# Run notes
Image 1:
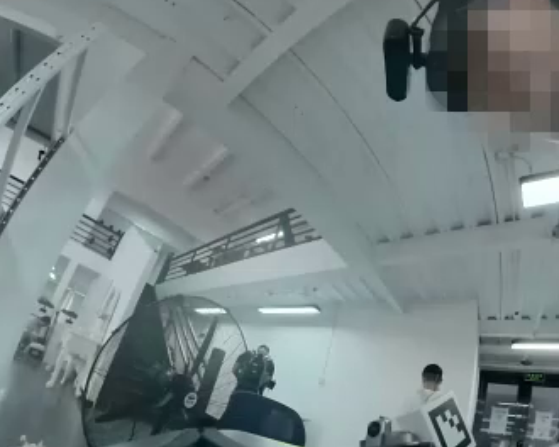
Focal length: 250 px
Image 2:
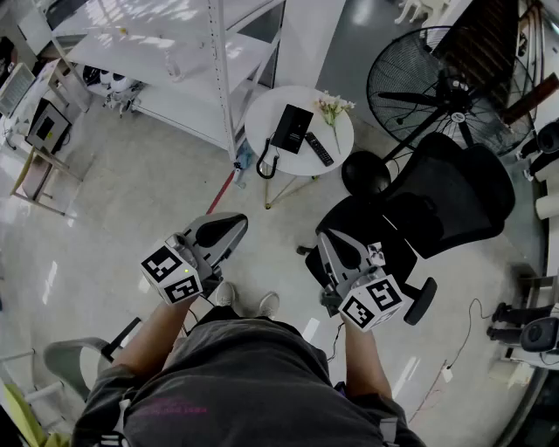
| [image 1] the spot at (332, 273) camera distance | 302 centimeters. |
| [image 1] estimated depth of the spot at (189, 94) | 157 centimeters. |
